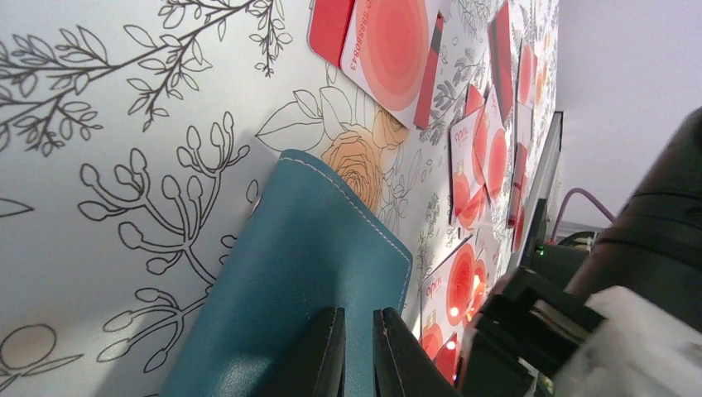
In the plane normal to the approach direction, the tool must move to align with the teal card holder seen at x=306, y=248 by 1.3 cm left and 2.3 cm up.
